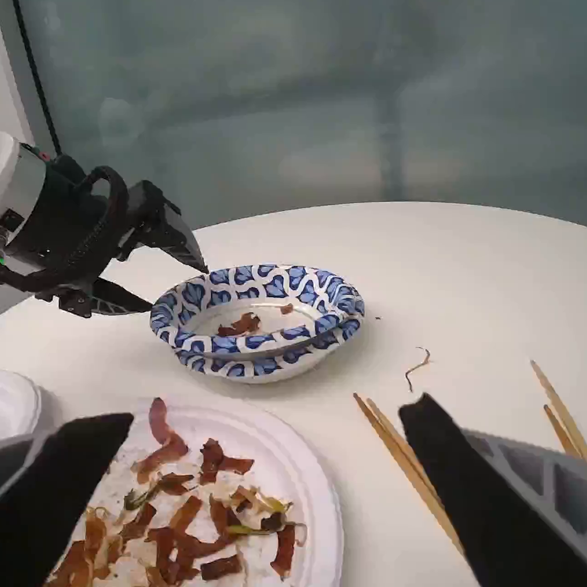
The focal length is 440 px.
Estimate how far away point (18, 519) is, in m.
0.071
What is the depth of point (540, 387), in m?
0.318
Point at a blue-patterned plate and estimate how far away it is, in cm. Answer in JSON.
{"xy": [210, 301], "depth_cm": 46.9}
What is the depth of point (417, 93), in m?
0.755
